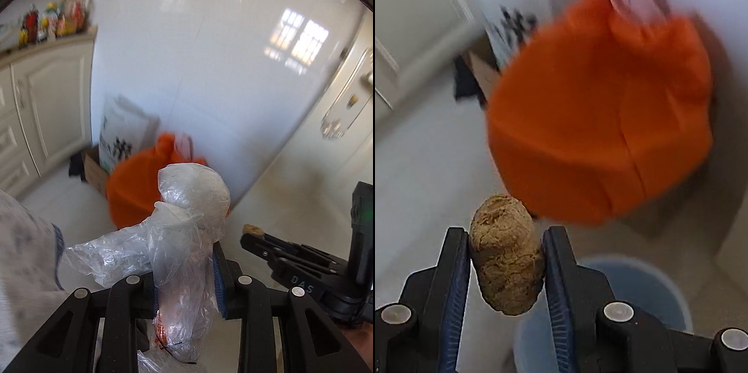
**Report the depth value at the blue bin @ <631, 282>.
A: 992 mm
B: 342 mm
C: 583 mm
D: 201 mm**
C

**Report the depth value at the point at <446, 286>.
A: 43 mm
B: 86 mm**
B

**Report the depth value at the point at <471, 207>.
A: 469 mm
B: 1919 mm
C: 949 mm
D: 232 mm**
C

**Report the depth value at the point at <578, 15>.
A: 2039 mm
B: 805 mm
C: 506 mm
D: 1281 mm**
C

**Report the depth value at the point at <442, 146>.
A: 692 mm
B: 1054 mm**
B

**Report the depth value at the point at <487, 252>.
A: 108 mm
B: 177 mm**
A

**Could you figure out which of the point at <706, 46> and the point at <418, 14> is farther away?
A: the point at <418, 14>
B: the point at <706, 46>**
A

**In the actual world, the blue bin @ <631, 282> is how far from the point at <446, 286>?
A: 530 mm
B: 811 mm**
A

